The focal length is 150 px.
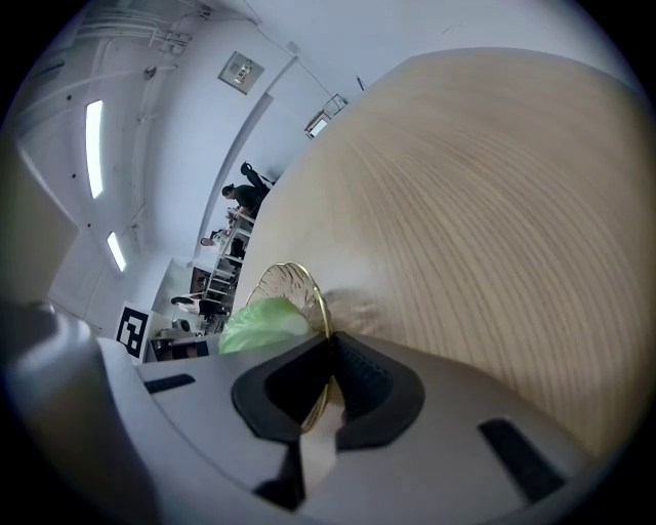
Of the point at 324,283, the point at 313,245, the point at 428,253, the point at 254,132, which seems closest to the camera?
the point at 428,253

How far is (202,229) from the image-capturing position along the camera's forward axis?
3172 mm

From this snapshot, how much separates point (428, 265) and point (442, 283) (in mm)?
22

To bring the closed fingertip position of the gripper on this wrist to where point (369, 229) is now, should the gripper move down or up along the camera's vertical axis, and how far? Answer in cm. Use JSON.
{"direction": "up", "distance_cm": 9.3}

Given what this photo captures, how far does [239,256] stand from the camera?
3209 mm

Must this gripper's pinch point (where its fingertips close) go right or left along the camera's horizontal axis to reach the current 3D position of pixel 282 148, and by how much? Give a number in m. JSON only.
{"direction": "left", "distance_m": 0.831}

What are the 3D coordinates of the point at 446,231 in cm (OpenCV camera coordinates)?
(11.0, -2.7, 12.7)

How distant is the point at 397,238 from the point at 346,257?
73 mm

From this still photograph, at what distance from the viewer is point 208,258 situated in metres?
3.915

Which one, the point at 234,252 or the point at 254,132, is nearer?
the point at 254,132

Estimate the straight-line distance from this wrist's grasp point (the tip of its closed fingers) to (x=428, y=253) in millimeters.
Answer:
119

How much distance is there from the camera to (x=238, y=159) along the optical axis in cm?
219.8

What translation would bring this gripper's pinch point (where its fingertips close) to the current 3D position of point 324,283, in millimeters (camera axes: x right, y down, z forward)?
(-4, -17, 118)

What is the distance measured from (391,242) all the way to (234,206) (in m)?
3.678

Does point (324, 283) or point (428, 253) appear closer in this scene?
point (428, 253)

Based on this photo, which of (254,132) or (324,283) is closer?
(324,283)

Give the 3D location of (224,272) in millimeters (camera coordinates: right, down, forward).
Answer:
(-3099, 376, 3946)

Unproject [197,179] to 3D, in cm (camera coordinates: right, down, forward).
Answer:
(-259.2, -152.9, 221.5)

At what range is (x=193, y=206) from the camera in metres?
2.619

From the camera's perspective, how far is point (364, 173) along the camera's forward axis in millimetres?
254

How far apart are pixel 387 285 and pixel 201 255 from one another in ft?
17.477

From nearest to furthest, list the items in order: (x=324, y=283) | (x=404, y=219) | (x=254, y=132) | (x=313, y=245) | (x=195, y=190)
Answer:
(x=404, y=219) → (x=324, y=283) → (x=313, y=245) → (x=254, y=132) → (x=195, y=190)

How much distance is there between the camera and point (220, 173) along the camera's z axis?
7.559 feet

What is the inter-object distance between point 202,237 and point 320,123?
3.870 metres

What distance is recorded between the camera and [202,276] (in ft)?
14.508

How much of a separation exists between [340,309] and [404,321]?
0.263 ft

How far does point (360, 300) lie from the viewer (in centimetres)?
17.1
